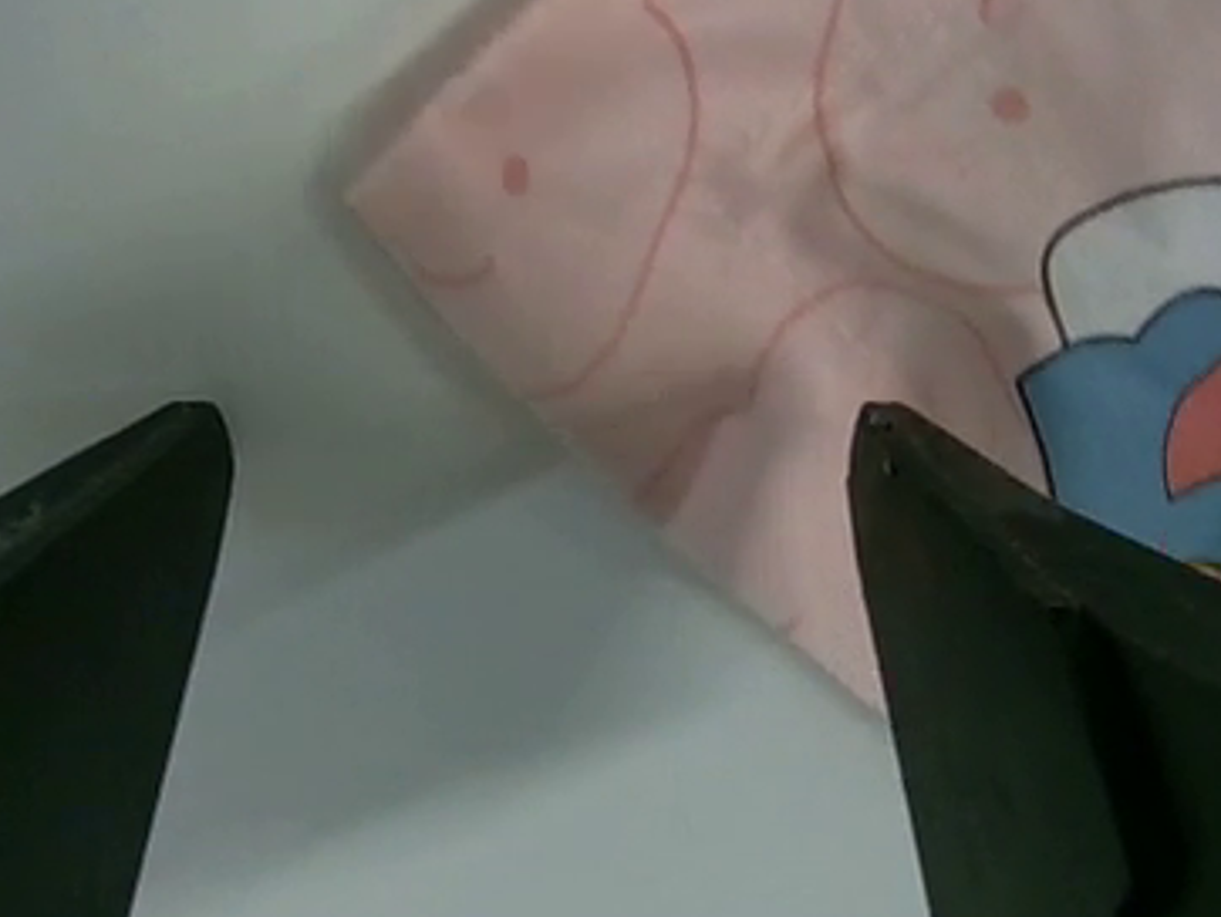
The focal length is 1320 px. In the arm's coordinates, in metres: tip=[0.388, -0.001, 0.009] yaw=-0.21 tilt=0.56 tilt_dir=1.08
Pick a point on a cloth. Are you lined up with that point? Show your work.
Cloth: pixel (1118, 65)
Spot straight below the gripper: (513, 410)
Offset right in the image: about 0.066 m
Offset up in the image: about 0.040 m
Image right, in the arm's axes = (cos(yaw), sin(yaw)) = (cos(-0.21), sin(-0.21)) = (0.978, -0.208)
Image up, in the arm's axes = (-sin(yaw), cos(yaw)) = (0.208, 0.978)
Move = offset right * image right + offset up * image up = 0.066 * (0.978, -0.208) + 0.040 * (0.208, 0.978) = (0.073, 0.025) m
Target = tip + move = (0.388, -0.001) + (0.073, 0.025) = (0.461, 0.024) m
Distance to move = sqrt(0.073^2 + 0.025^2) = 0.077 m
Lined up (within 0.02 m)? 0.077 >= 0.02, so no
